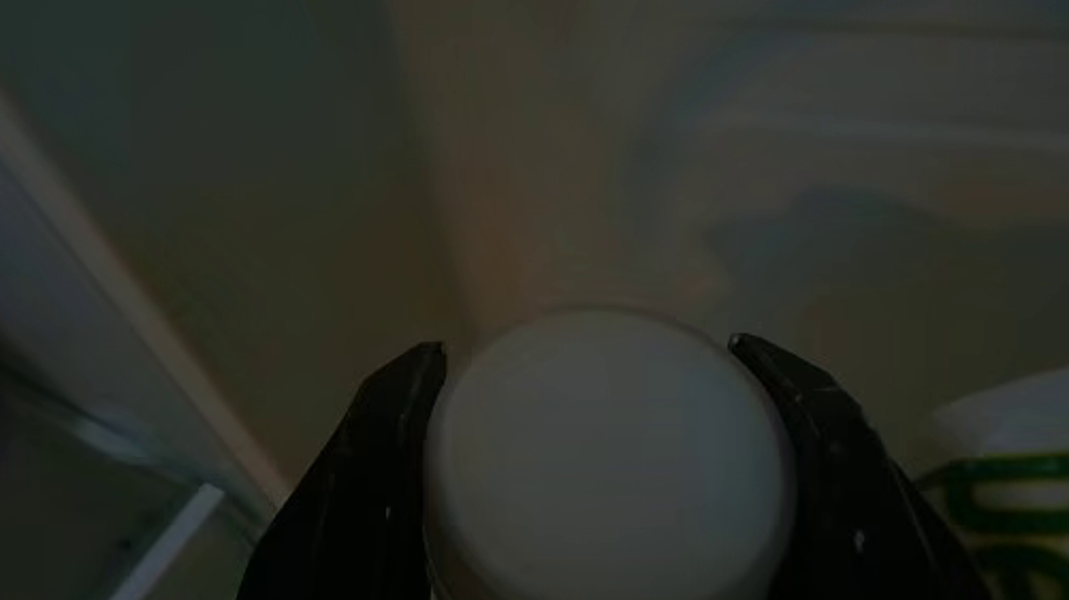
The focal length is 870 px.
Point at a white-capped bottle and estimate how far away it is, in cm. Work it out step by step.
Position in the image: (604, 490)
Edges: (428, 549), (775, 566)
Apparent size = √((775 - 428)² + (566 - 549)²) = 347 px
True size ≈ 3.1 cm
Depth = focal length · true size / apparent size = 870 · 3.1 / 347 = 7.8 cm
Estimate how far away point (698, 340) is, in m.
0.089
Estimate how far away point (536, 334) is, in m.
0.089
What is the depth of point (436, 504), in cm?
7.9
